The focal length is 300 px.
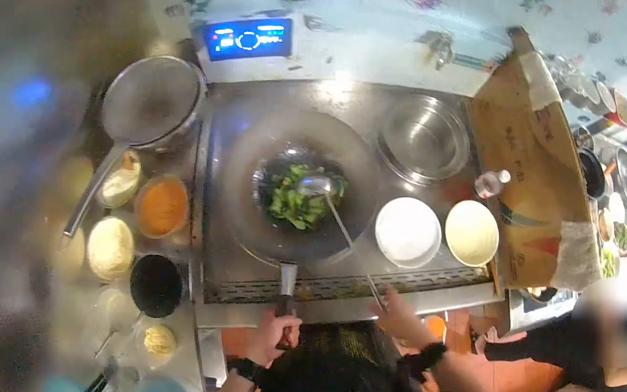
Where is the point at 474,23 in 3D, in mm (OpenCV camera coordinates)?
(450, -536, 672)

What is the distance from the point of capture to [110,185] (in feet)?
2.48

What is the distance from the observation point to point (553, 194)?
647 mm

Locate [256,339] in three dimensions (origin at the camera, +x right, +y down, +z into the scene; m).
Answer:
(-0.122, 0.285, 0.539)

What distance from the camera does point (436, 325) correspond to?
1.02 meters

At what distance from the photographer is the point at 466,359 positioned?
1453mm

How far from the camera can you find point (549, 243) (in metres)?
0.69

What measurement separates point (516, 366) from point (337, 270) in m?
1.58

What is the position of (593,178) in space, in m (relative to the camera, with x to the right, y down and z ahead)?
(0.957, -0.106, 0.675)

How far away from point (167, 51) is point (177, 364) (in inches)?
35.23

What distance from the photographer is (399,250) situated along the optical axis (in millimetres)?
795

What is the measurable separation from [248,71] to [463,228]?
0.83 meters

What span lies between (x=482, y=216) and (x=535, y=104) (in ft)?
1.28

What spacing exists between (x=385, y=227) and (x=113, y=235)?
0.78 metres

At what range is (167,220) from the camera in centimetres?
74.8

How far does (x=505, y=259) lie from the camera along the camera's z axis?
2.572ft

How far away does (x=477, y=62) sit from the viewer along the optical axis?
78.0cm
